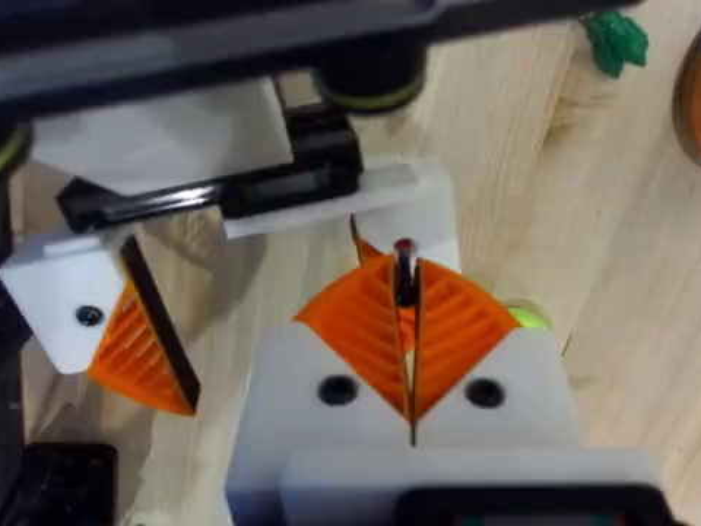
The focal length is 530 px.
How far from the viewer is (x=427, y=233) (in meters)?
0.217

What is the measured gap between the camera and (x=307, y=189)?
8.11 inches

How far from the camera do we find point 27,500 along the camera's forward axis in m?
0.453

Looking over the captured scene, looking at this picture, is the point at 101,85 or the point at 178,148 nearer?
the point at 101,85

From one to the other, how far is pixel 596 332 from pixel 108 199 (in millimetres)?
428

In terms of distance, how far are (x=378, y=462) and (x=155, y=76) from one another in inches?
2.80

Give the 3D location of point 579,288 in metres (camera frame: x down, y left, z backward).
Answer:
(0.023, -0.201, -0.456)

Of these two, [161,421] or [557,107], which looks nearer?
[557,107]

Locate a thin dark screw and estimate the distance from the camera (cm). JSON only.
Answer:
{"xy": [403, 271], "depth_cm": 17.9}

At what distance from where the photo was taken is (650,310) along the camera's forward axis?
0.475 metres

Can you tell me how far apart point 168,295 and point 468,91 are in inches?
10.54

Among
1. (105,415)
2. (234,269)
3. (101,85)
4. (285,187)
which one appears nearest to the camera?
(101,85)

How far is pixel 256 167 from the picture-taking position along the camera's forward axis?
20.0cm

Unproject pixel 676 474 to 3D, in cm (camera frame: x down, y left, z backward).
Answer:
(24.3, -37.4, -58.5)

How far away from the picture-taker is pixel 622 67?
1.224 ft

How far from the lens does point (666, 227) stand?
43.7cm

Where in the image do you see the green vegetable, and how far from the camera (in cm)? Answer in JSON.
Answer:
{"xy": [614, 38], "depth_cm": 34.6}

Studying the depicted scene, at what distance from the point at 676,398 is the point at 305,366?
545 mm

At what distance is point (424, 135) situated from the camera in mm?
381
